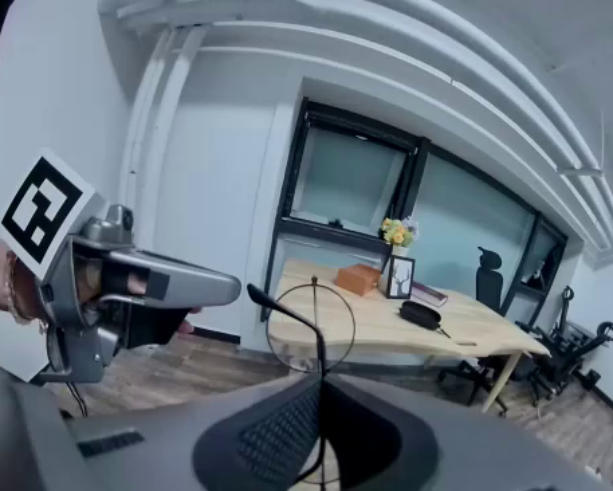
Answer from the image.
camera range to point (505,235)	62 in
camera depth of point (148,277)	5 in
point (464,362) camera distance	51 in
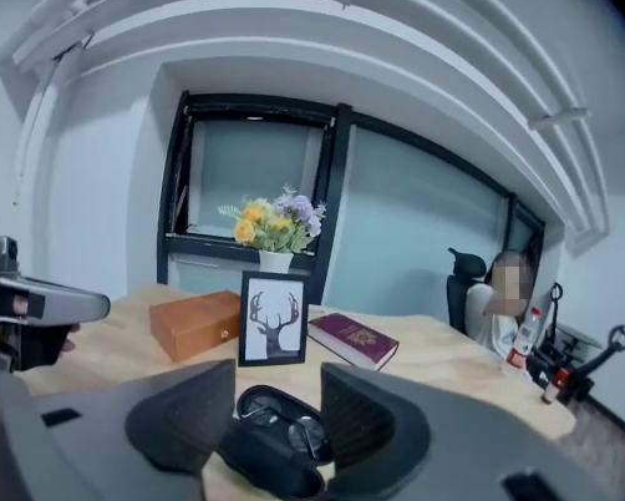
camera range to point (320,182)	40 in
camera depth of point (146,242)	29 in
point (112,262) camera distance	23 in
